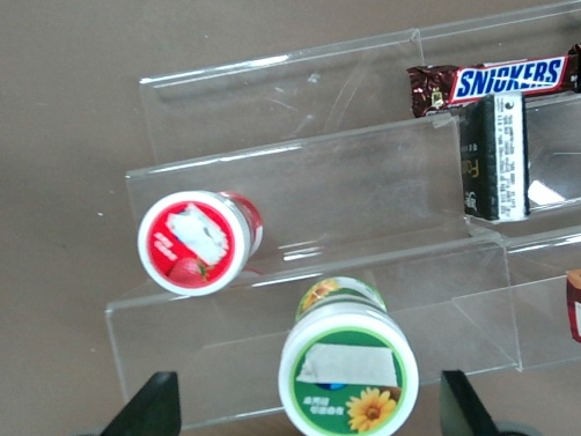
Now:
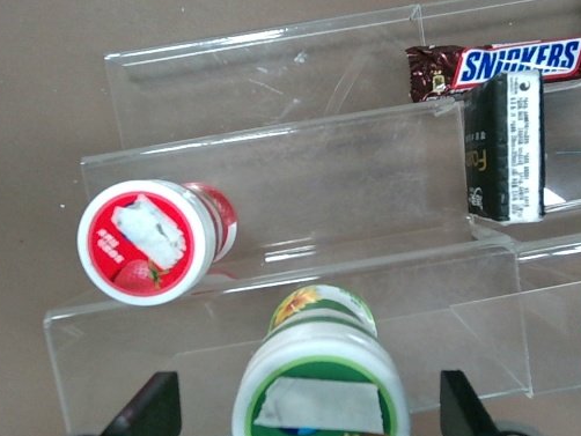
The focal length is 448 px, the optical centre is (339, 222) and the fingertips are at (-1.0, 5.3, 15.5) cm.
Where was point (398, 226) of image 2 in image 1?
[403, 226]
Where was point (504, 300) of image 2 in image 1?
[497, 291]
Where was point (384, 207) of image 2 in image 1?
[391, 210]
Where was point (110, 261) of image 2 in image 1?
[165, 259]
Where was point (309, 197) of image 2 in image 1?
[325, 202]
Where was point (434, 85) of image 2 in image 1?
[433, 100]
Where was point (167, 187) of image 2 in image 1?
[211, 197]
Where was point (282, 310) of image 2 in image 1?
[308, 298]
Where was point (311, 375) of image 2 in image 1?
[340, 342]
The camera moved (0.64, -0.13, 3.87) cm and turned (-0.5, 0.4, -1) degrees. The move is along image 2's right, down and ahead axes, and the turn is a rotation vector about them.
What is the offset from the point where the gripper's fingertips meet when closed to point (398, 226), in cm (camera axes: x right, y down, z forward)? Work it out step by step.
Match in image 1: (403, 226)
Lens distortion: small
Corrected for the turn = (403, 226) rotated by (0.5, -0.4, 1) degrees = (400, 223)
Disparity in y = 223 - 226 = -3 px, too small to triangulate
Depth by eye ≈ 28.2 cm
Right of the camera = (x - centre x) × depth / focal length = (398 - 339) × 28.2 / 448 = 3.7 cm
Down from the camera = (y - centre y) × depth / focal length = (226 - 222) × 28.2 / 448 = 0.3 cm
From the fingertips = (right, down, depth) - fingertips = (3.7, 0.3, 28.2) - (-1.0, 5.3, 15.5) = (4.7, -5.0, 12.7) cm
Would closing now pinch that exact spot? no
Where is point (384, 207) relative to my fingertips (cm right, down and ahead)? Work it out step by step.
Match in image 1: (391, 210)
Lens distortion: small
Corrected for the turn = (391, 210) rotated by (0.5, -0.4, 1) degrees = (388, 207)
Disparity in x = 388 - 384 = 4 px, too small to triangulate
Depth by eye ≈ 27.9 cm
Right of the camera = (x - centre x) × depth / focal length = (384 - 339) × 27.9 / 448 = 2.8 cm
Down from the camera = (y - centre y) × depth / focal length = (207 - 222) × 27.9 / 448 = -0.9 cm
From the fingertips = (right, down, depth) - fingertips = (2.8, -0.9, 27.9) - (-1.0, 5.3, 15.5) = (3.8, -6.2, 12.4) cm
Would closing now pinch that exact spot? no
